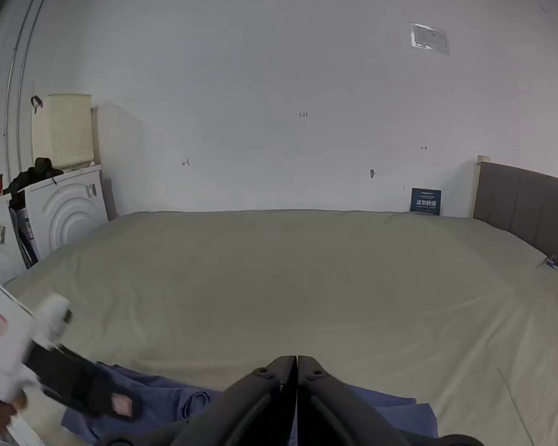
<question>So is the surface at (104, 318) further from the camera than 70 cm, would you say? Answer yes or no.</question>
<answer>No</answer>
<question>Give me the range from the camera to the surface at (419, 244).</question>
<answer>The z-distance from the camera to the surface at (419, 244) is 63.6 cm.</answer>
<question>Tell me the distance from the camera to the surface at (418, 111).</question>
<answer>The estimated depth of the surface at (418, 111) from the camera is 95.4 cm.</answer>
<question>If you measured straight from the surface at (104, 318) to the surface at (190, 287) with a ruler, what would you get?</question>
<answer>The estimated distance from the surface at (190, 287) to the surface at (104, 318) is 20.3 cm.</answer>
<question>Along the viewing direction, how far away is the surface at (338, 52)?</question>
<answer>Seen from the camera, the surface at (338, 52) lies at a depth of 93.8 cm.</answer>
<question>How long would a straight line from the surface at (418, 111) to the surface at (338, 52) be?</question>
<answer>The vector from the surface at (418, 111) to the surface at (338, 52) has a length of 48.2 cm.</answer>
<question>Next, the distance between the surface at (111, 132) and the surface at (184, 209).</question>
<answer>The actual distance between the surface at (111, 132) and the surface at (184, 209) is close to 74.9 cm.</answer>
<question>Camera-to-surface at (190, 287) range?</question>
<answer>In camera coordinates, the surface at (190, 287) has a depth of 47.7 cm.</answer>
